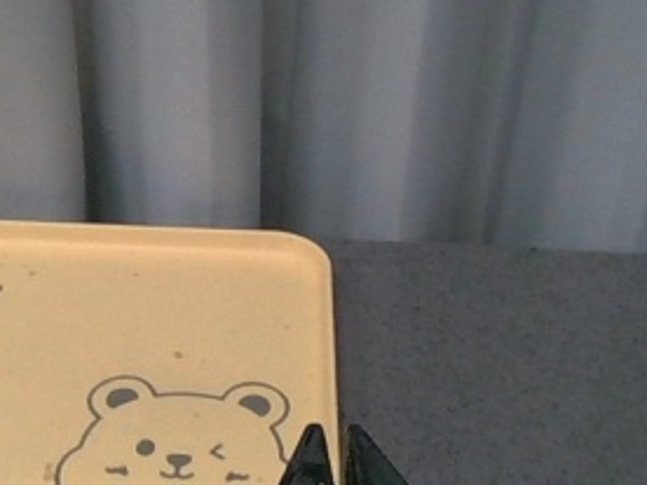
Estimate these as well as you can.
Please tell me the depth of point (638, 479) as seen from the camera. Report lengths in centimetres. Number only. 43.4
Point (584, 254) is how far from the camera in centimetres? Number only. 60.3
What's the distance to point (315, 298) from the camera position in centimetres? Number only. 52.8
